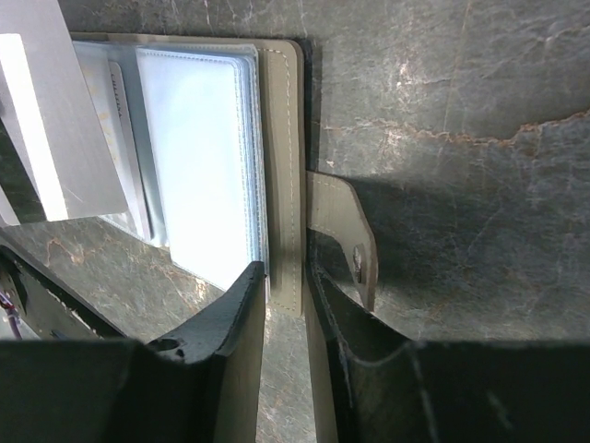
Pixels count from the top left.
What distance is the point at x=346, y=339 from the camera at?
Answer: 3.0 in
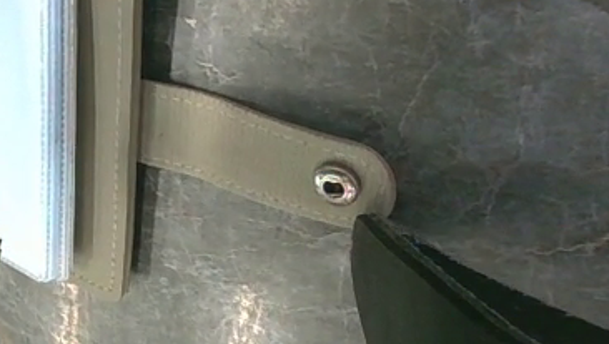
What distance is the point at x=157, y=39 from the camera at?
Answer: 6.2 in
